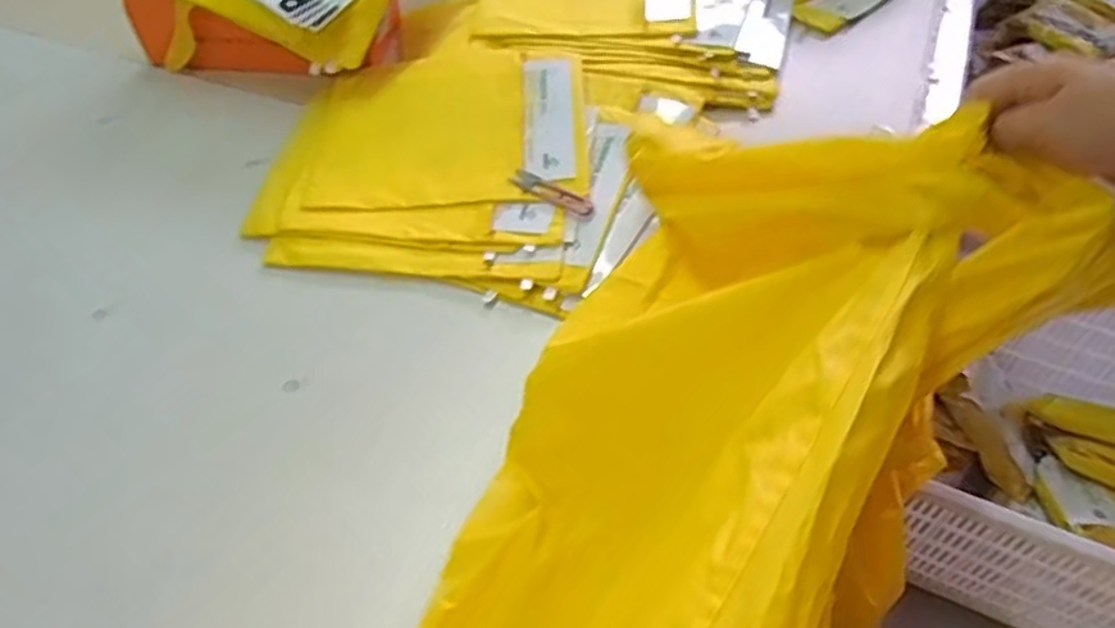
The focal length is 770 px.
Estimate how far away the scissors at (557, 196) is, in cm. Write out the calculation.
Edges: (515, 174), (593, 213)
Real span across the view: about 8.9 cm
Apparent span = sqrt((593 - 515)^2 + (213 - 174)^2) = 87 px
Distance = focal length * real span / apparent span = 770 * 8.9 / 87 = 78.8 cm
